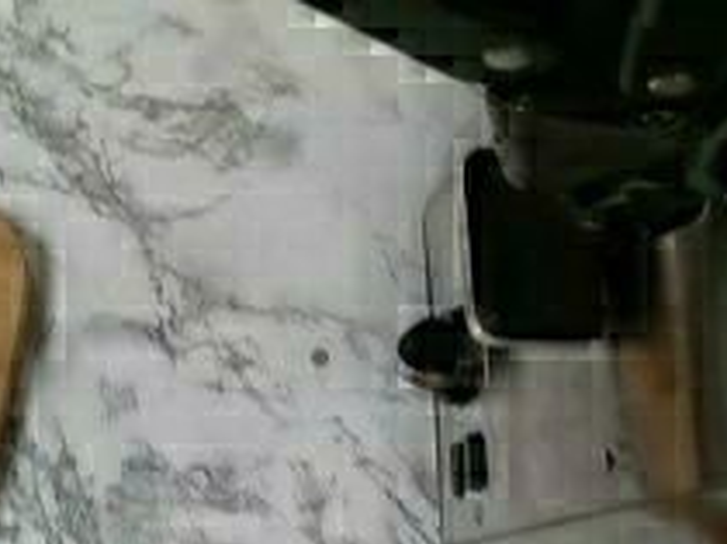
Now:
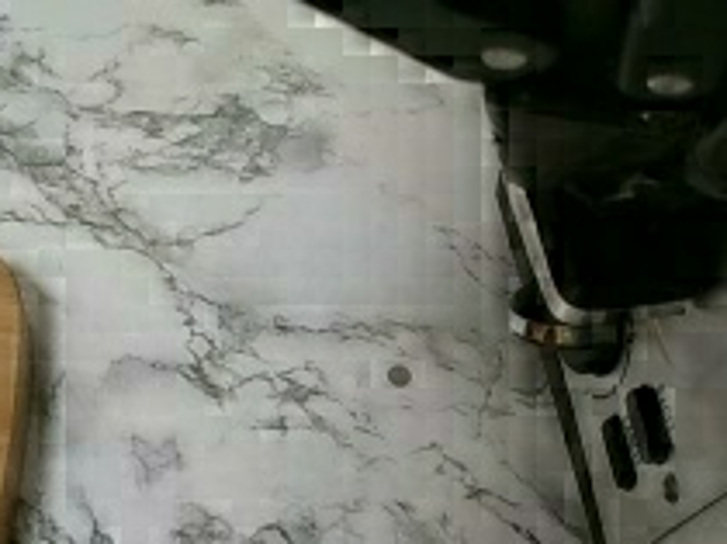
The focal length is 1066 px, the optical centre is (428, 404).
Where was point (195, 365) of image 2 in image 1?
[158, 327]
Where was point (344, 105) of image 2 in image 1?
[315, 110]
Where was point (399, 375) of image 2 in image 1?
[320, 357]
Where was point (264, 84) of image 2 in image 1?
[251, 82]
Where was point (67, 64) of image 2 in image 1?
[87, 42]
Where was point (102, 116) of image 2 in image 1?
[110, 95]
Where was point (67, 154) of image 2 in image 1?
[78, 127]
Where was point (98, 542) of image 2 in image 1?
[65, 461]
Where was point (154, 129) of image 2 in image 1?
[152, 113]
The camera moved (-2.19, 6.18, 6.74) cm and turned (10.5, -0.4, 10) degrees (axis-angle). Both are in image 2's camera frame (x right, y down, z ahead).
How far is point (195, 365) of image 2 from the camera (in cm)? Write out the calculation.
Same point in image 1: (158, 327)
Lens distortion: small
Without the rotation = (158, 327) rotated by (-10.5, 0.4, -10) degrees = (172, 570)
Disparity in y = 570 − 365 = 205 px
Pixels from centre = 570 − 404 = 166 px
Depth = (focal length × move down − pixels from centre × move ahead) / disparity = (1066 × 6.18 − 166 × 6.74) / 205 = (6587.88 − 1118.84) / 205 = 5469.04 / 205 = 26.7 cm
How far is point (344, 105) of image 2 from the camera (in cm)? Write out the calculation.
Same point in image 1: (315, 110)
Lens distortion: small
Without the rotation = (315, 110) rotated by (-10.5, 0.4, -10) degrees = (295, 334)
Disparity in y = 334 − 105 = 229 px
Pixels from centre = 334 − 404 = -70 px
Depth = (focal length × move down − pixels from centre × move ahead) / disparity = (1066 × 6.18 − (-70) × 6.74) / 229 = (6587.88 − (-471.8)) / 229 = 7059.68 / 229 = 30.8 cm
